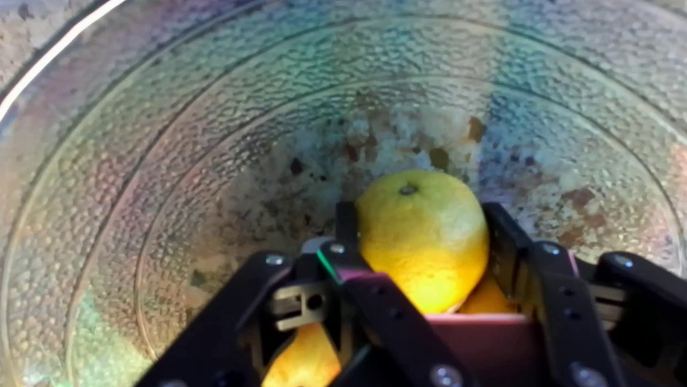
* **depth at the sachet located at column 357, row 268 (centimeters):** No sachet visible
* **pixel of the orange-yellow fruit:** column 303, row 363
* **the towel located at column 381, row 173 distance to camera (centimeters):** No towel in this image
